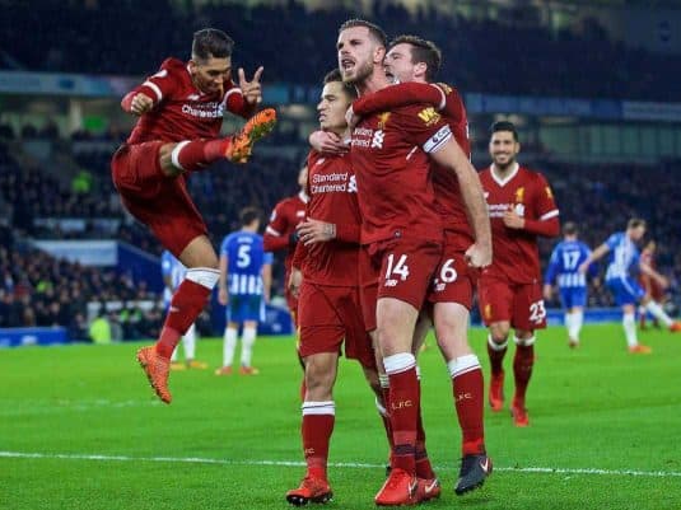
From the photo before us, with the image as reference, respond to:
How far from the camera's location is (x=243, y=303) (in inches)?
890

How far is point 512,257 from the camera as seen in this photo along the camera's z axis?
44.1 ft

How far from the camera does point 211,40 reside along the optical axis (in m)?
9.06

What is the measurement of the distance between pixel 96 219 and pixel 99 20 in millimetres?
7926

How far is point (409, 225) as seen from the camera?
815 centimetres

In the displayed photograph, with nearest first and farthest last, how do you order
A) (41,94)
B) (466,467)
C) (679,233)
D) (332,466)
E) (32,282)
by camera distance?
(466,467) → (332,466) → (32,282) → (41,94) → (679,233)

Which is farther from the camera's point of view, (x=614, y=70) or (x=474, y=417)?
(x=614, y=70)

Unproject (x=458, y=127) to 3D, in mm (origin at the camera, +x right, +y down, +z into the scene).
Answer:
(679, -730, 8328)

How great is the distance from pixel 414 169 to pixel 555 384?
35.6ft

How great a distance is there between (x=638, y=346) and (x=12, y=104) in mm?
31636

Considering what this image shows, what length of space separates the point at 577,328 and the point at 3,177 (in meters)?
22.6

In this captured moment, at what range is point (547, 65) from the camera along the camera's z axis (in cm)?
6004

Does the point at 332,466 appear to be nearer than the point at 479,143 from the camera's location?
Yes

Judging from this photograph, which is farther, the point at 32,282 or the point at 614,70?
the point at 614,70

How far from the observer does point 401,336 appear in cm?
807

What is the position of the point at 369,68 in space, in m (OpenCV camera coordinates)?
(0.17, -1.08, 8.39)

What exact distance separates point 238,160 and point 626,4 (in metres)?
60.6

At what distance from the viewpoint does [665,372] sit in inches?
803

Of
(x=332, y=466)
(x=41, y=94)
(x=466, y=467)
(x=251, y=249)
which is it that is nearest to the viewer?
(x=466, y=467)

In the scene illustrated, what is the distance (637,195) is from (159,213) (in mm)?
52956

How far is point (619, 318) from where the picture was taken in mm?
44941

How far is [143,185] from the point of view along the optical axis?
8.92 metres

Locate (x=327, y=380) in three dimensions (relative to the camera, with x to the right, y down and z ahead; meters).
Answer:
(-0.07, 0.74, 8.48)
